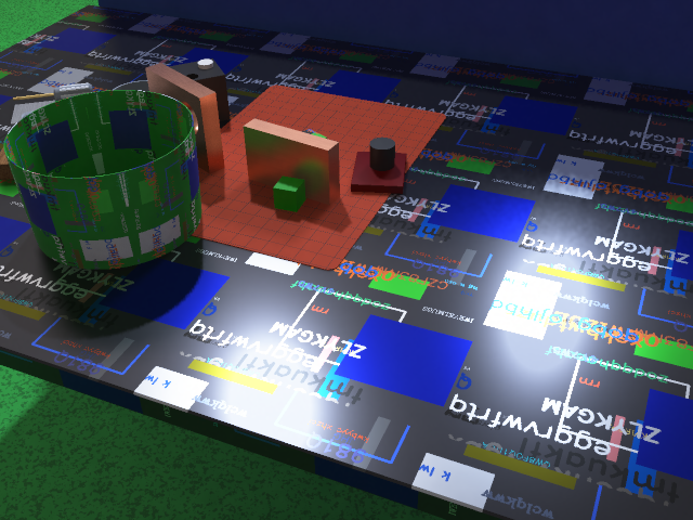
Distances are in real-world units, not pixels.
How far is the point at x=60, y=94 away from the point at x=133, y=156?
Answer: about 28.2 cm
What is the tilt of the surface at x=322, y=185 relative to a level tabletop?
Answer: about 90°
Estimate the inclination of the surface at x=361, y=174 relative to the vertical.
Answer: about 90°
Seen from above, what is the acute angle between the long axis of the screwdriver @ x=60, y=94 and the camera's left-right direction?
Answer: about 13°
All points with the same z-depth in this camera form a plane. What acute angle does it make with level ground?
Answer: about 53°
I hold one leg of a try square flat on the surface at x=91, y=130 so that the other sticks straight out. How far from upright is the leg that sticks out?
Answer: about 88°
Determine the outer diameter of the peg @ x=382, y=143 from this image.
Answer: about 3.3 cm
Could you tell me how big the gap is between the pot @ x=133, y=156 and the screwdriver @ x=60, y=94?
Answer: about 25.8 cm
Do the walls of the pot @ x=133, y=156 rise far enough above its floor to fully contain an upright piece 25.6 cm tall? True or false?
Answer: false
